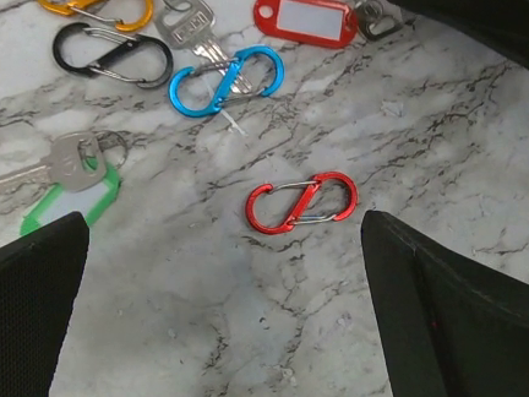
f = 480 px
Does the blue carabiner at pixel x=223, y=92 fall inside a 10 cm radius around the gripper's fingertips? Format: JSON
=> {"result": true}
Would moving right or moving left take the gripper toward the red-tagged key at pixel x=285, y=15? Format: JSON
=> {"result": "right"}
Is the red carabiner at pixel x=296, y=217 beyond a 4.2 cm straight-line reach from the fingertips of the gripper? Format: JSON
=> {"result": true}
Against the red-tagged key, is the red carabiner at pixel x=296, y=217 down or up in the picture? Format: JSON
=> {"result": "down"}
